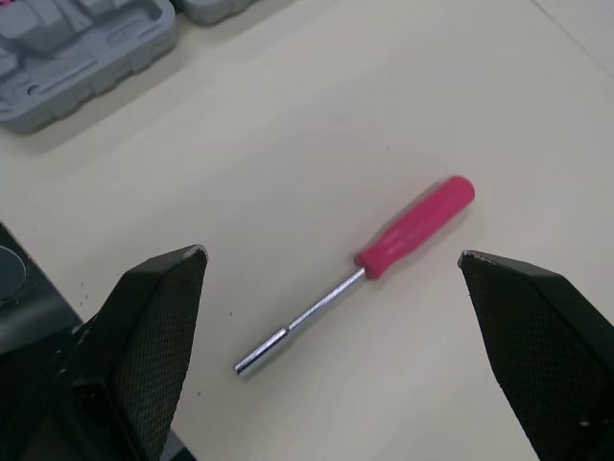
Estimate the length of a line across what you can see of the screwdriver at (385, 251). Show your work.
Physical span ~ 17.1 cm
Edge pixels: (237, 374), (469, 182)
Span in the image = sqrt((469 - 237)**2 + (374 - 182)**2) = 301 px
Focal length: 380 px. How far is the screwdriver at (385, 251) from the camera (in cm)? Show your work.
Depth = focal length * physical span / span in the image = 380 * 17.1 / 301 = 21.6 cm
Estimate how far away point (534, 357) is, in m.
0.071
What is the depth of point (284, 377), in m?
0.195
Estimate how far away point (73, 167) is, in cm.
20.6
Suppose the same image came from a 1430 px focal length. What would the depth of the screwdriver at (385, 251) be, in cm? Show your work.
Depth = focal length * physical span / span in the image = 1430 * 17.1 / 301 = 81.2 cm
